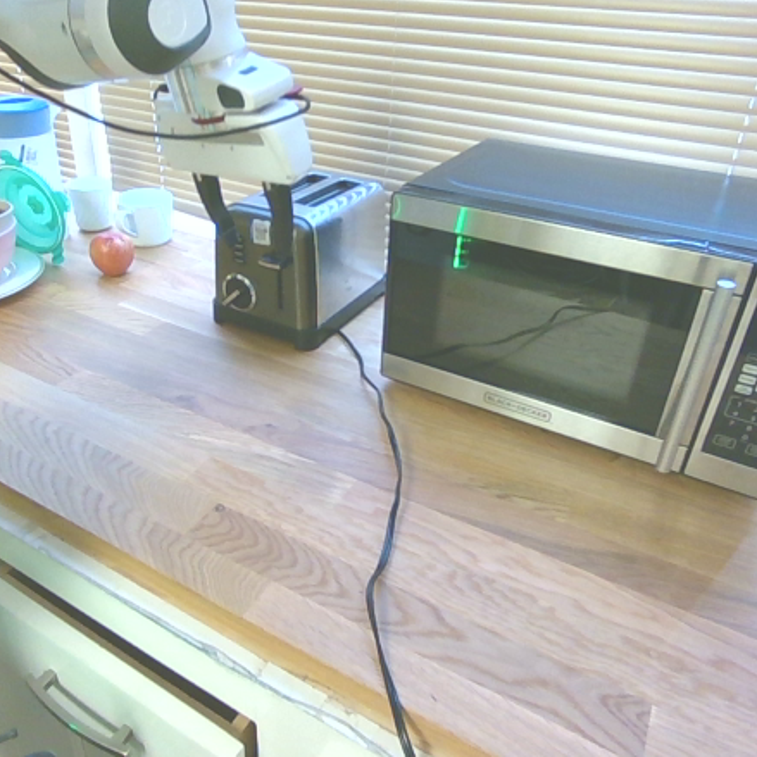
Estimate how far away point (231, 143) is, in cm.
70.6
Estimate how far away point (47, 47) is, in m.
0.592
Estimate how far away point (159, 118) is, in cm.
75.5
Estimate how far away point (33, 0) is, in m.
0.584
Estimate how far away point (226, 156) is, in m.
0.721
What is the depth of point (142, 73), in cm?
58.2
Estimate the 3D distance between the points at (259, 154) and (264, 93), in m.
0.067
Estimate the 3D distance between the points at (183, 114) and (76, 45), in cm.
16.3
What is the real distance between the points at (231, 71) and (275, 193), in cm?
12.7
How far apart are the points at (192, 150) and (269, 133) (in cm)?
13.5
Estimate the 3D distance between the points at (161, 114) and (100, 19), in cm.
20.3
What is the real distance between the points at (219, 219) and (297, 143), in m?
0.175
